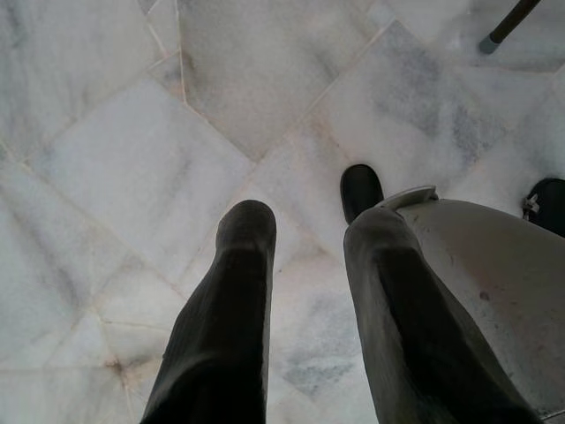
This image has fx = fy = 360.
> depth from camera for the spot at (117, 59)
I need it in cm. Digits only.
63.3
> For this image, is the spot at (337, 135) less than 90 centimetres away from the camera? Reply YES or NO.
YES
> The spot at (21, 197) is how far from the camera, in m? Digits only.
0.689
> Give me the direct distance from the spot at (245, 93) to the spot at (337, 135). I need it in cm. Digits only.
17.3
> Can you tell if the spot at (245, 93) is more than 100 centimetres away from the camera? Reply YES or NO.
NO
